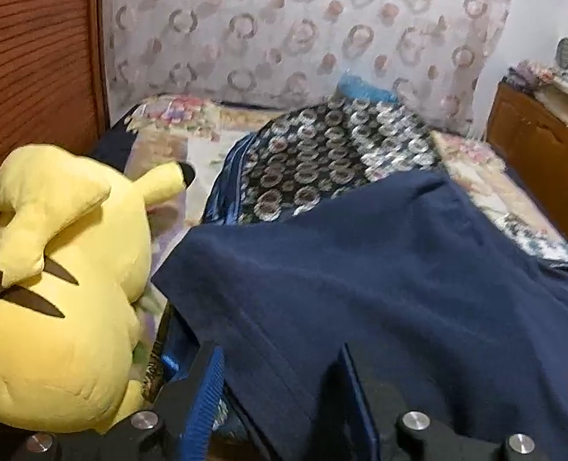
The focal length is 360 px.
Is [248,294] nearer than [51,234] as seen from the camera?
Yes

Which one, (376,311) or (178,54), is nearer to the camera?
(376,311)

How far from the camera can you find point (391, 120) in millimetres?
302

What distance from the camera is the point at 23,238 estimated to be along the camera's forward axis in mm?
302

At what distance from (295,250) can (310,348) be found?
0.058 metres

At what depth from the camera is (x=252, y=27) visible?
64.11 inches

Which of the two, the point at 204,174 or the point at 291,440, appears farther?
the point at 204,174

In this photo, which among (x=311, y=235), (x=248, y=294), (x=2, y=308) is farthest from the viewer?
(x=2, y=308)

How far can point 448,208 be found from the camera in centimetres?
20.8

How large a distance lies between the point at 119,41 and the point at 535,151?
7.386 ft

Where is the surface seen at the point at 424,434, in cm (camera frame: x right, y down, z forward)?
(3.0, 4.3, 6.5)

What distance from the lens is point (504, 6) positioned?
148.8 cm

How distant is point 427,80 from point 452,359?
2.014 m

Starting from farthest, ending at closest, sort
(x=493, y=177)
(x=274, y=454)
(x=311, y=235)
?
(x=493, y=177)
(x=311, y=235)
(x=274, y=454)

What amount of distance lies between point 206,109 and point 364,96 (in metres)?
0.935

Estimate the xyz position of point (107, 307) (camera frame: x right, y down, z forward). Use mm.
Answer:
(-198, 82, 366)

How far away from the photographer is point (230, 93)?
182.7 cm

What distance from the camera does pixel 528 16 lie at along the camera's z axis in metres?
1.515

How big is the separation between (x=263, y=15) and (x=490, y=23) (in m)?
1.254

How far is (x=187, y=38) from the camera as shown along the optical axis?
5.371 ft

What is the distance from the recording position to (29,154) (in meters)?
0.370

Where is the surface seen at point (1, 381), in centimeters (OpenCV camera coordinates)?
(-26.1, 13.0, 23.6)

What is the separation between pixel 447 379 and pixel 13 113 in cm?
80.0
